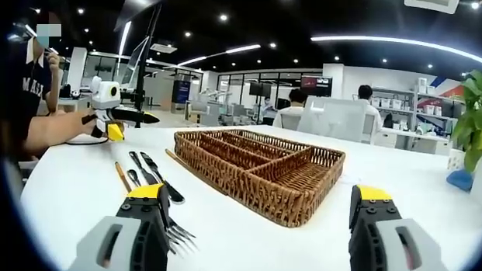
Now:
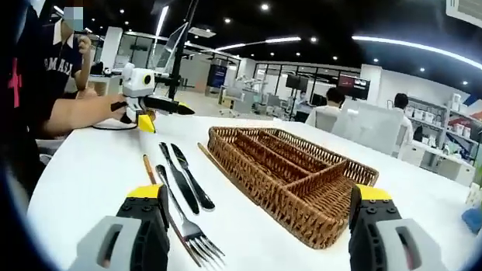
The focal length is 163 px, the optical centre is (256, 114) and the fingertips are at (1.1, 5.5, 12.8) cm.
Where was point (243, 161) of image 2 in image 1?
[207, 156]
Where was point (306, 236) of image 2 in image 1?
[277, 215]
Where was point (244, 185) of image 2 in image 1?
[211, 178]
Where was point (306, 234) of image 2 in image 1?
[276, 214]
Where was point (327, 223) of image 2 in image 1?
[293, 196]
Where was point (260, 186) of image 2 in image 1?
[225, 176]
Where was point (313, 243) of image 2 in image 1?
[286, 221]
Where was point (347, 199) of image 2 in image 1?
[316, 181]
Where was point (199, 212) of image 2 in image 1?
[170, 205]
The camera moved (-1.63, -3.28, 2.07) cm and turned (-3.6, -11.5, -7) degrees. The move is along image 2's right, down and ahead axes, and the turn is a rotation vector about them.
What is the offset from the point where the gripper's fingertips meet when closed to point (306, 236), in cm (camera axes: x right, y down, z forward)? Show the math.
In image 1: (277, 215)
Lens distortion: too large to triangulate
Depth ≈ 15.1 cm
Right of the camera ≈ 6.1 cm
Down from the camera ≈ 14.9 cm
Offset = (right, down, depth) - fingertips = (6.1, 14.9, 15.1) - (1.1, 5.5, 12.8) = (5.0, 9.4, 2.3) cm
Would the fingertips close on that exact spot? no
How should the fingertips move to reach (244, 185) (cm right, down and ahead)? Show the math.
In image 1: (211, 178)
Lens distortion: small
Without the rotation = (211, 178) rotated by (3.6, 11.5, 7) degrees = (239, 161)
Shift in y = 161 - 185 = -24 px
Pixels from centre = 161 - 114 = 47 px
Depth = (focal length * move down - pixels from centre * move ahead) / shift = (163 * (-3.28) - 47 * 2.07) / (-24) = (-534.64 - 97.29) / (-24) = -631.93 / (-24) = 26.3 cm
Right of the camera ≈ -2.1 cm
Down from the camera ≈ 12.3 cm
Offset = (right, down, depth) - fingertips = (-2.1, 12.3, 26.3) - (1.1, 5.5, 12.8) = (-3.2, 6.8, 13.5) cm
Would the fingertips close on that exact spot? no
